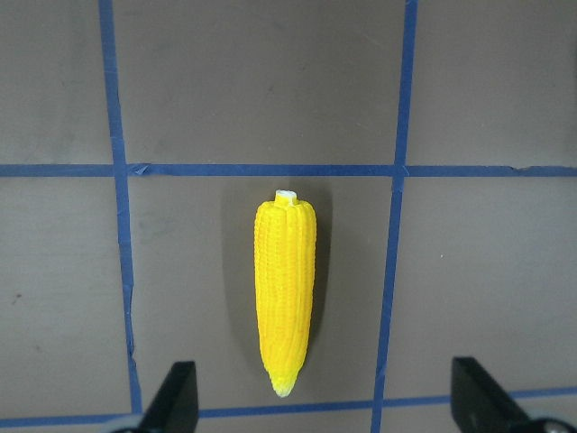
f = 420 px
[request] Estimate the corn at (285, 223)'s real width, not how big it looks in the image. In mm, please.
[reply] 46 mm
